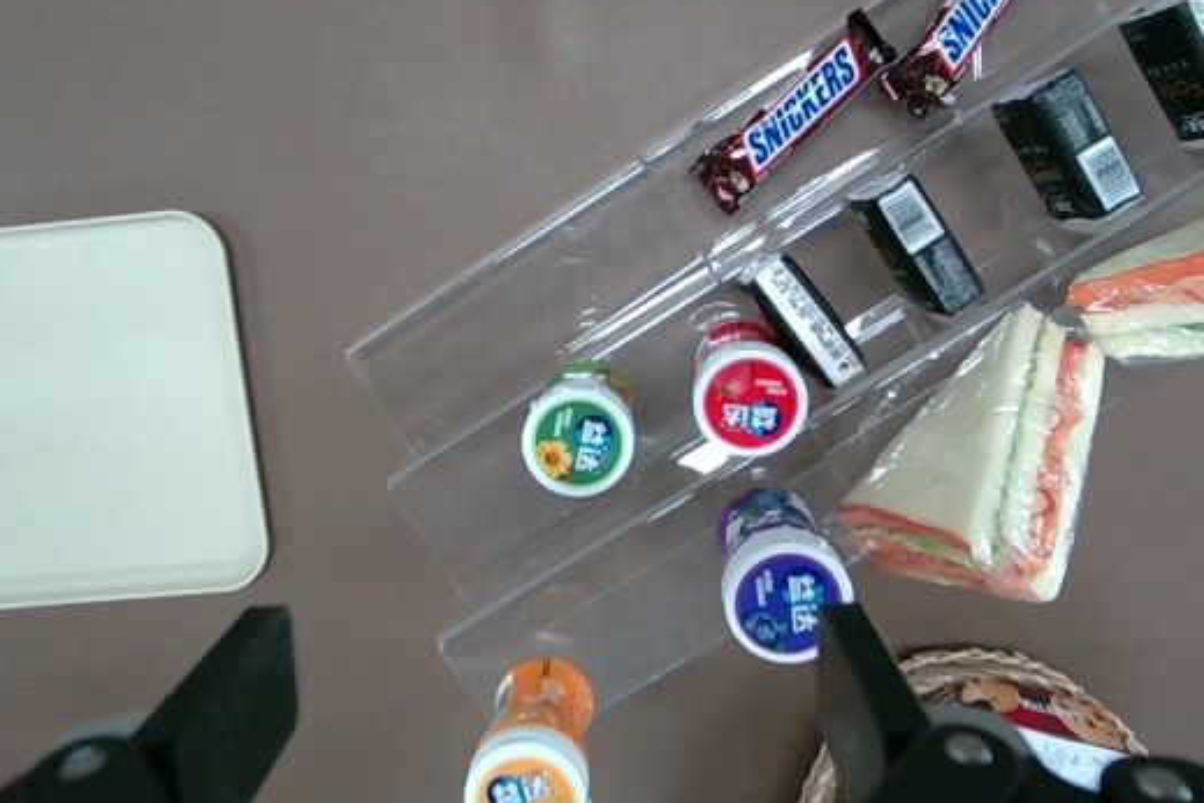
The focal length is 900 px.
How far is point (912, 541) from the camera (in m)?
0.397
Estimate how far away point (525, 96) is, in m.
0.588
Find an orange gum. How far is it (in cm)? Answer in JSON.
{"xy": [530, 773], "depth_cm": 39.2}
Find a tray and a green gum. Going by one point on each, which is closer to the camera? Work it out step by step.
Tray: pixel (56, 409), depth ≈ 62.1 cm
Green gum: pixel (581, 435), depth ≈ 43.4 cm
Compare the depths: 43.4 < 62.1
Closer: green gum
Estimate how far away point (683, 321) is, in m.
0.598
